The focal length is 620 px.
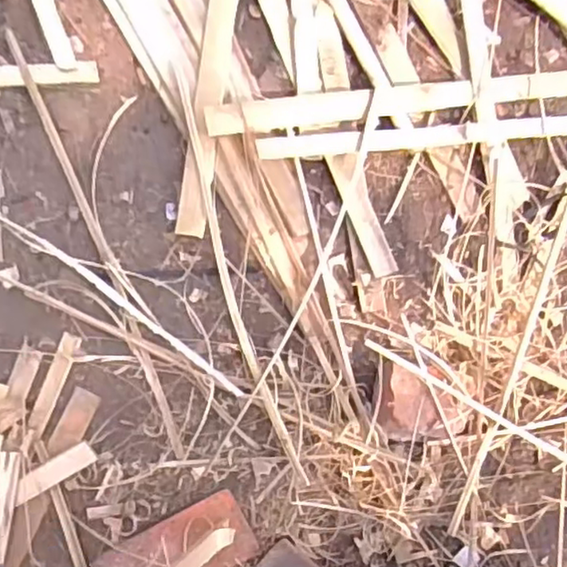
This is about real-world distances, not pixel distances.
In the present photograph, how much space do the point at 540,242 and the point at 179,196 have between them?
458 mm

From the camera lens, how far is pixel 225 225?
841 mm

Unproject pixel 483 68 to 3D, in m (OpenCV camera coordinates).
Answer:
(0.263, -0.269, 0.851)

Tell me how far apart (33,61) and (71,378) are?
376 millimetres

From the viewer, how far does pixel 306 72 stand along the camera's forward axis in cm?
87.1

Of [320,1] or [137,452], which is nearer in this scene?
[137,452]

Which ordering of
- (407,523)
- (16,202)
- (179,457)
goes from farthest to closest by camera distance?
(16,202) → (179,457) → (407,523)

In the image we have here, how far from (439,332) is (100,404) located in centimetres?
42.8

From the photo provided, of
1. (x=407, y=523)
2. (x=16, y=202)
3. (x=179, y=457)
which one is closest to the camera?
(x=407, y=523)

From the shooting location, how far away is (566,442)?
0.741 m

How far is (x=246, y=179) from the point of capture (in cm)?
81.0

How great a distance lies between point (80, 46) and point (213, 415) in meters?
0.471

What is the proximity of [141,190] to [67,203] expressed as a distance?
87 mm

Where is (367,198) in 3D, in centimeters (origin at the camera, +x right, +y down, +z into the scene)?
(11.1, -10.3, 82.9)

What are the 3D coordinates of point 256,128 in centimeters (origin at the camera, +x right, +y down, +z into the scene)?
(-2.5, -17.8, 83.4)

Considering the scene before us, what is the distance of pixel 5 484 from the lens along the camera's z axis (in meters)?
0.718

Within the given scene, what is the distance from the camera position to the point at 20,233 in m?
0.807

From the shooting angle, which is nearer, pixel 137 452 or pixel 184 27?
pixel 137 452

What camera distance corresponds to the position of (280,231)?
0.802 metres

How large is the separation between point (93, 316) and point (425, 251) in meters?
0.421

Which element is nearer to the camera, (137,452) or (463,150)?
(137,452)

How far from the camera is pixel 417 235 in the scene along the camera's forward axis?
839mm

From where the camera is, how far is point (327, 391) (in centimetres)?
75.2
